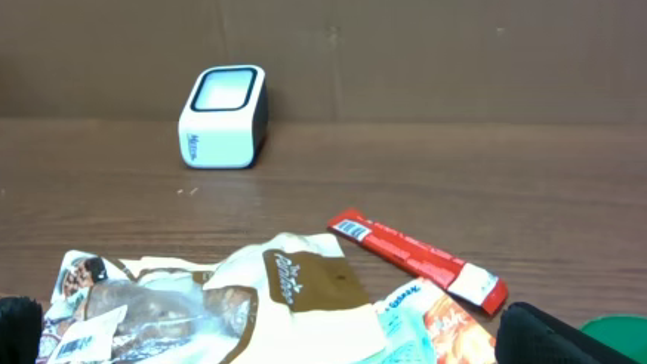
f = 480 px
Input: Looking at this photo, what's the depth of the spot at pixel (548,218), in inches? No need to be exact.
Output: approx. 17 in
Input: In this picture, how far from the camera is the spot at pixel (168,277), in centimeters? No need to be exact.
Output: approx. 38 cm
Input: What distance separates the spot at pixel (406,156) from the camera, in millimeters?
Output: approx. 558 mm
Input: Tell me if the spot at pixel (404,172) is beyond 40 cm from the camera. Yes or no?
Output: yes
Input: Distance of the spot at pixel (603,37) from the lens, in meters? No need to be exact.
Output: approx. 0.54 m
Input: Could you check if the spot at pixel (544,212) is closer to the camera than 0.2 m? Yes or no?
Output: no
